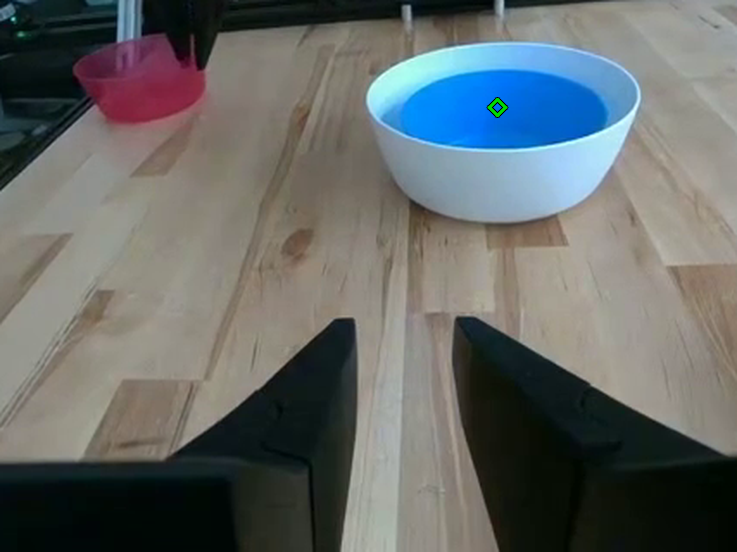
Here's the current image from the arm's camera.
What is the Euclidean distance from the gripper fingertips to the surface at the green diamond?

312 mm

